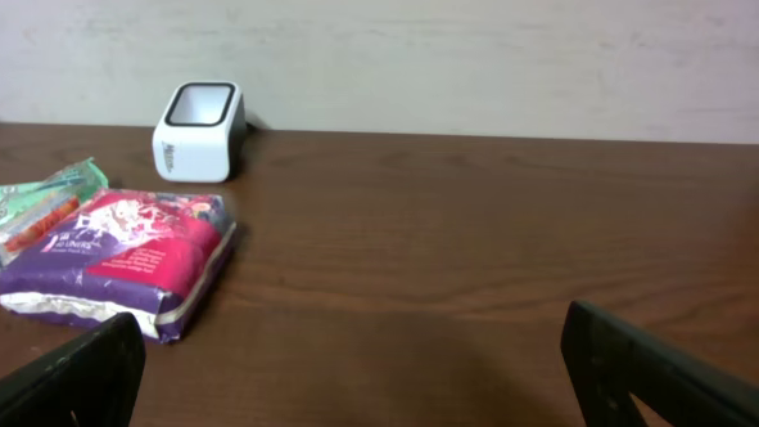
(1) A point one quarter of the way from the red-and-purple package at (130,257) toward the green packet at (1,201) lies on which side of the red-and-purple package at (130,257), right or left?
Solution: Left.
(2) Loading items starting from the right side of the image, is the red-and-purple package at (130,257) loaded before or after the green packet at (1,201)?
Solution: Before.
